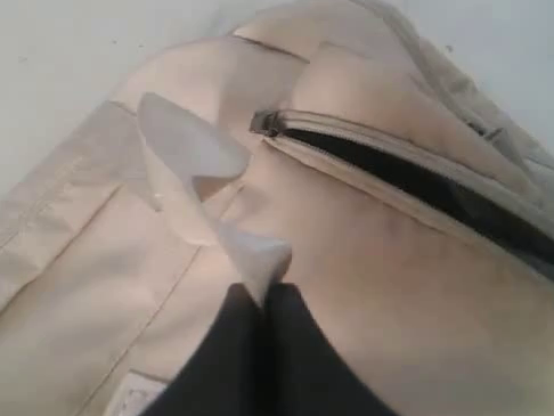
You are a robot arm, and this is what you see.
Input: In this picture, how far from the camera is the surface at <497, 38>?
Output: around 453 mm
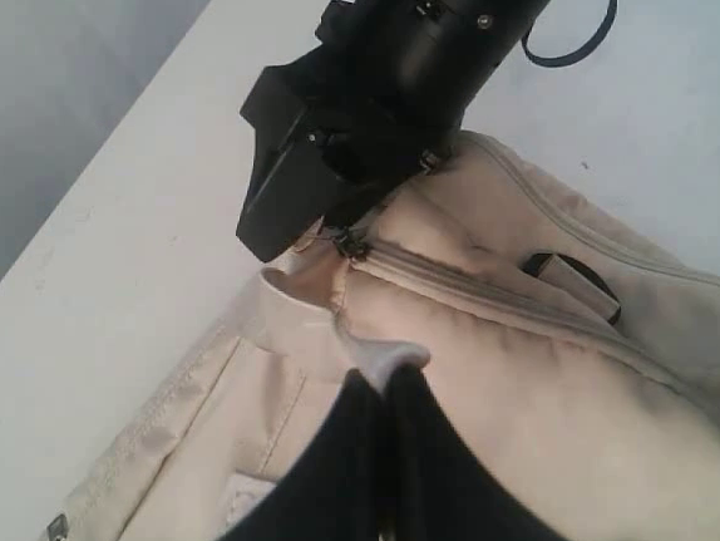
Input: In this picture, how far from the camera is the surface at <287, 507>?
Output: around 73 mm
